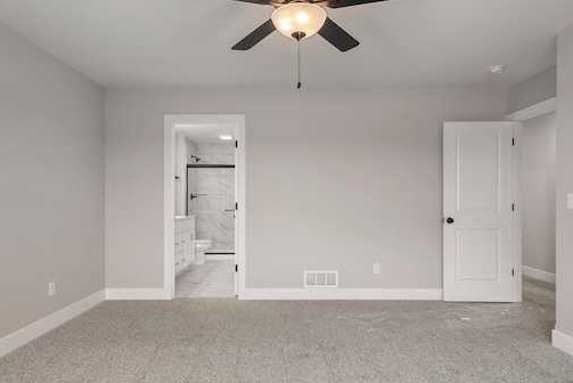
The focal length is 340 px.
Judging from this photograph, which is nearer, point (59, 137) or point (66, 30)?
point (66, 30)

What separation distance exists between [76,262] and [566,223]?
4305 millimetres

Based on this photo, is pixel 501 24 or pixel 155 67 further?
pixel 155 67

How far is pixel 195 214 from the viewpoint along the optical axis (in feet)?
25.7

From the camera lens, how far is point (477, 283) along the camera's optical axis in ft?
12.2

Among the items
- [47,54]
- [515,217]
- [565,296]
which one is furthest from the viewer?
[515,217]

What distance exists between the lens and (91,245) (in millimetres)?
3641

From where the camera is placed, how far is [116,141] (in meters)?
3.97

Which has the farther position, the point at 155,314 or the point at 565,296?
the point at 155,314

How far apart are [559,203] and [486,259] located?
1317mm

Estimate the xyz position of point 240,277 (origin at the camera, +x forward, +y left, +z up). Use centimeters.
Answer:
(388, 52, -100)

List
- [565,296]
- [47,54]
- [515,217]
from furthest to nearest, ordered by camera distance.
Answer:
[515,217], [47,54], [565,296]

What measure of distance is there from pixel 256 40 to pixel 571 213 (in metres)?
2.57

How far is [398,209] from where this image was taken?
12.9 ft

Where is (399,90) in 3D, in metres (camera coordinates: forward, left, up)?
(3.96, -1.30, 1.15)

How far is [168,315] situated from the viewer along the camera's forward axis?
330 cm

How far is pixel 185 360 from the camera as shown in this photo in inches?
91.2

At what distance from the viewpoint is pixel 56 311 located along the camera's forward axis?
3040mm

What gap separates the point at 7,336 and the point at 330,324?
2.52 m

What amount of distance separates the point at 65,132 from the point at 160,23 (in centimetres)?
152

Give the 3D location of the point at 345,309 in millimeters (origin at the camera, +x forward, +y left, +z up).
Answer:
(3474, -618, -1231)

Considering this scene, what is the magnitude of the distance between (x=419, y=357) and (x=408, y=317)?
891mm

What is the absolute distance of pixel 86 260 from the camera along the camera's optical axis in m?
3.54
